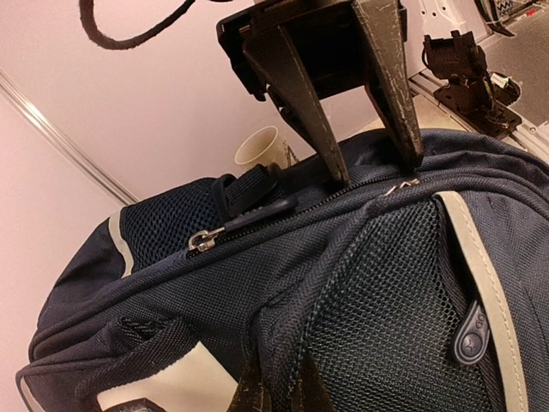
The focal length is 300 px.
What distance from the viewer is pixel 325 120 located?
122 millimetres

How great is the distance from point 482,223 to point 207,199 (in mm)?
115

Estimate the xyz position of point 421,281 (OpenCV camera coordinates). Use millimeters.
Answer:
(51, 26, 95)

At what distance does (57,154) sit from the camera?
0.605 metres

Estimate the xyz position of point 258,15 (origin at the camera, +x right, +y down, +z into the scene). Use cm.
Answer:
(-0.8, -9.2, 12.6)

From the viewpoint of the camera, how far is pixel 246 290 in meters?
0.099

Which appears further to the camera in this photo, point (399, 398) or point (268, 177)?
point (268, 177)

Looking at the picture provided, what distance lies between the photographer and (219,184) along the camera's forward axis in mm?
135

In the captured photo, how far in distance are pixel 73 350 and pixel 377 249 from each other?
12.9 centimetres

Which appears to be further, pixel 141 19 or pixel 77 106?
pixel 77 106

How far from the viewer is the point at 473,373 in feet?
0.260

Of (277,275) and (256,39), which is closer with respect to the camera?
(277,275)

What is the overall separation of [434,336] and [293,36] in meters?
0.143

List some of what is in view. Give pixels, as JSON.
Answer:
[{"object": "mesh panel", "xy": [377, 318]}]

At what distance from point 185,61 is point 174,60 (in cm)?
2.4

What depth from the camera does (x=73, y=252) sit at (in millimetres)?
531

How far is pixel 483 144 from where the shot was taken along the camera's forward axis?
0.129 meters

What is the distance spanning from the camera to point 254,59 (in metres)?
0.128
